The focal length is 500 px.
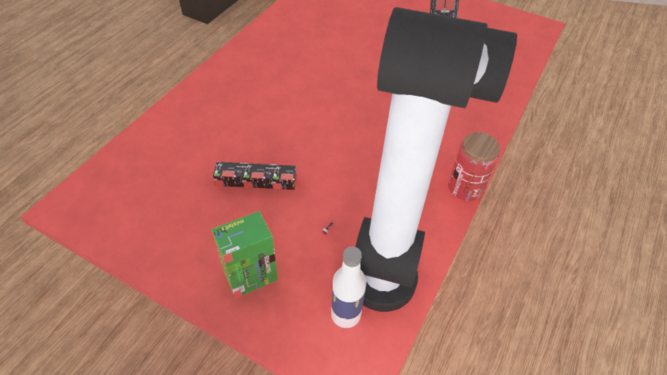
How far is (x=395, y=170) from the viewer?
0.758m

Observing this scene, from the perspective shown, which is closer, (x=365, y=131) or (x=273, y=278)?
(x=273, y=278)

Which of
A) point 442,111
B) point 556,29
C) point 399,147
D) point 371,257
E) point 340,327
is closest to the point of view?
point 442,111

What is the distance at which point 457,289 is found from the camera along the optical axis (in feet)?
5.857

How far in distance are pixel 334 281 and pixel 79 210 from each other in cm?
64.9

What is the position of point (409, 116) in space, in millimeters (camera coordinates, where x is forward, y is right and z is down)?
(683, 103, -97)

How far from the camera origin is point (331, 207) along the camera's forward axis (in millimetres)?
1170

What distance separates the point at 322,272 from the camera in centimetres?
106.2

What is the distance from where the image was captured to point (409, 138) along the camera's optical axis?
2.319ft

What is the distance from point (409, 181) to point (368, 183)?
452mm

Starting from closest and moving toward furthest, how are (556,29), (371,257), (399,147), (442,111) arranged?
(442,111) → (399,147) → (371,257) → (556,29)

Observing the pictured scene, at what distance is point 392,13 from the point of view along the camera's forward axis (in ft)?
2.057

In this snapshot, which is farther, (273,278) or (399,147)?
(273,278)

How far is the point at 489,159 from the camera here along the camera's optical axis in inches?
42.40

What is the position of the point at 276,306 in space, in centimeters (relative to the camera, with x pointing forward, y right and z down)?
(101.2, -11.5, 24.0)

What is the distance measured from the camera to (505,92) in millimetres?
1441

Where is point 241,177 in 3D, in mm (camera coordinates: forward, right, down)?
(1170, -215, -24)

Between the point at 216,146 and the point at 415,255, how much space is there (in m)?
0.630

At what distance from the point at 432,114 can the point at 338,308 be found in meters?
0.433

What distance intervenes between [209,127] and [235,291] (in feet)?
1.660

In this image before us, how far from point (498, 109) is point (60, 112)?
6.347 ft

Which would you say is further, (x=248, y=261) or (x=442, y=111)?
(x=248, y=261)

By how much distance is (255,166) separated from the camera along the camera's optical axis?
3.908 ft
